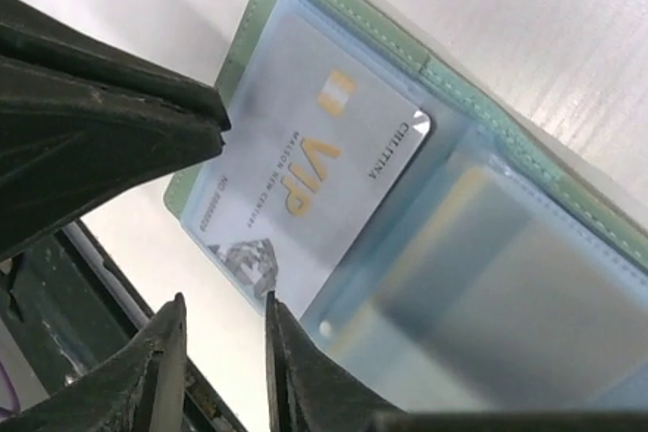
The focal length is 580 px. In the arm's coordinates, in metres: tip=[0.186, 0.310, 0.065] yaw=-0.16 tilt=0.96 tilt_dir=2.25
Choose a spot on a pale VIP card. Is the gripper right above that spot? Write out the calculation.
Pale VIP card: at (326, 177)
Going straight down, the gripper lands at: (331, 273)
Error right in the image ≈ -0.002 m
Error up in the image ≈ 0.030 m
Image right, in the arm's axes = (cos(yaw), sin(yaw)) = (cos(-0.16), sin(-0.16)) = (0.987, -0.159)
Image up, in the arm's axes = (-sin(yaw), cos(yaw)) = (0.159, 0.987)
Move = error right × image right + error up × image up = -0.002 × (0.987, -0.159) + 0.030 × (0.159, 0.987) = (0.003, 0.030) m
Goal = tip + move = (0.186, 0.310) + (0.003, 0.030) = (0.189, 0.340) m
Length of the move = √(0.003² + 0.030²) = 0.030 m
Lined up (within 0.02 m)? 0.030 ≥ 0.02, so no
